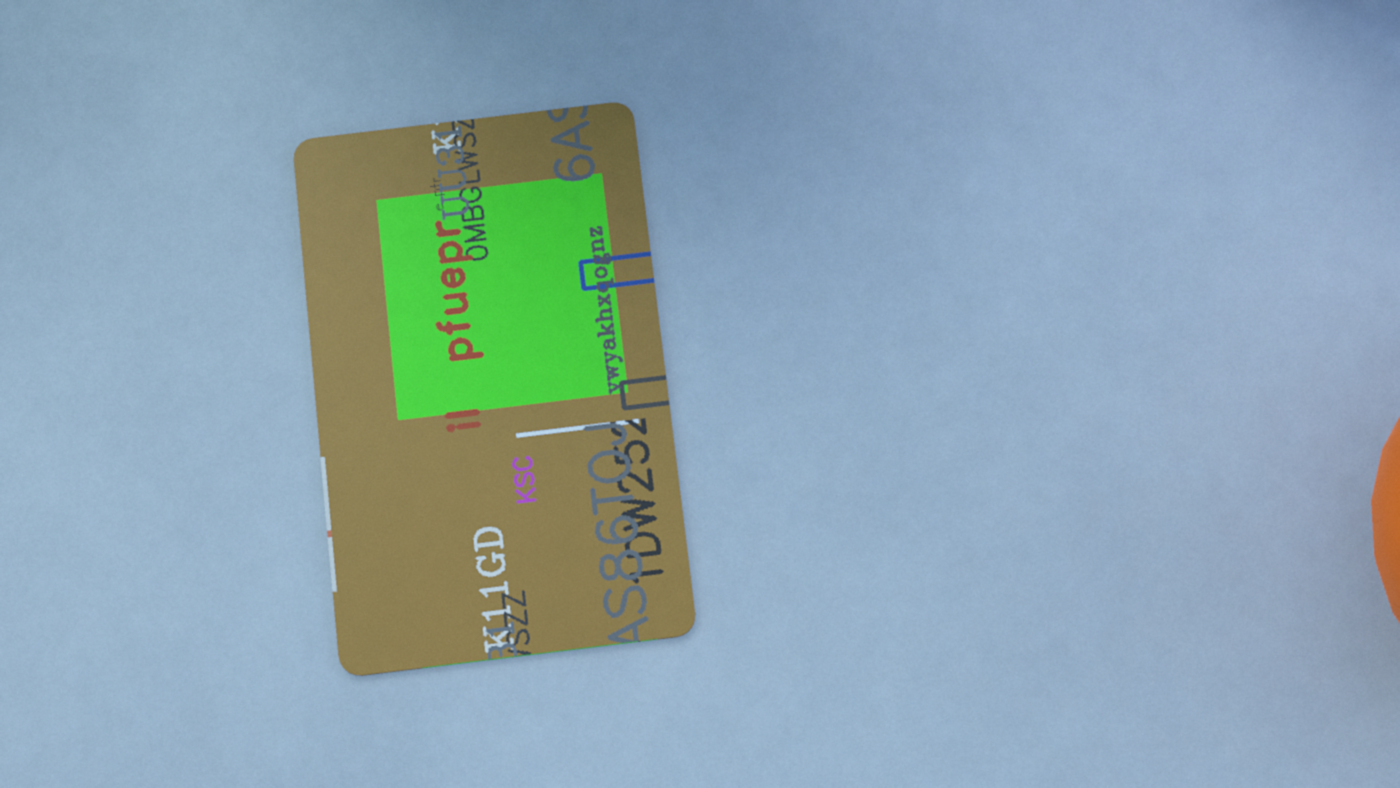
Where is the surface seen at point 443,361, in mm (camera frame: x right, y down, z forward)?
(-40, -5, 441)

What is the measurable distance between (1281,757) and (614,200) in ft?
0.435

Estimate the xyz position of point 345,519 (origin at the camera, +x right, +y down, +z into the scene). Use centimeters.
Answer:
(-5.4, 1.9, 43.5)

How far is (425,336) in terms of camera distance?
1.450 ft

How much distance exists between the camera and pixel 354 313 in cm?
44.3

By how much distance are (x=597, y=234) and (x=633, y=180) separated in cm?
1.0

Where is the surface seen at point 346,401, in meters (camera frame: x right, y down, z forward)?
(-0.054, 0.001, 0.440)

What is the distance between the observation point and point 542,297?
1.455 ft

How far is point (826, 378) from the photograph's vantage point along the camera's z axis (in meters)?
0.440

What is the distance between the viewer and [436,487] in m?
0.436

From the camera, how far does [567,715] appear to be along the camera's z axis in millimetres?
428

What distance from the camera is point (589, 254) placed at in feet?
1.461

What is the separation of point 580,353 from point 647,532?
1.19 inches

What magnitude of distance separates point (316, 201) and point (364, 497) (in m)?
0.048

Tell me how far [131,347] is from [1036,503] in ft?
0.464

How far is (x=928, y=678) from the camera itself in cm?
42.8

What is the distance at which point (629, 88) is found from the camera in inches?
17.84

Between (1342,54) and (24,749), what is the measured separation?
23.1 centimetres
